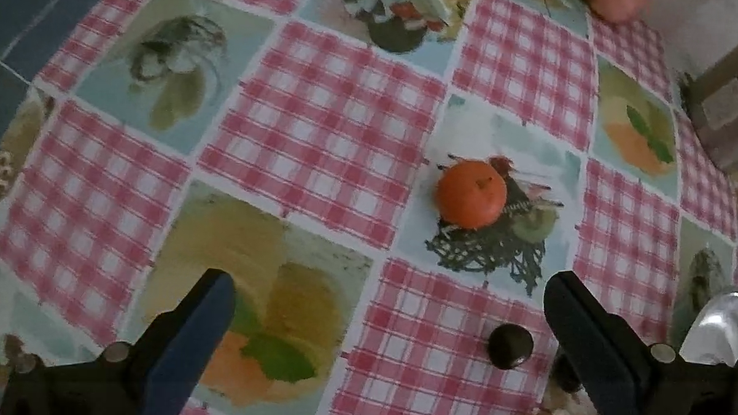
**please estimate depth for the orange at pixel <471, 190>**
19.9 cm.

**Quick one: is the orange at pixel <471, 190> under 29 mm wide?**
No.

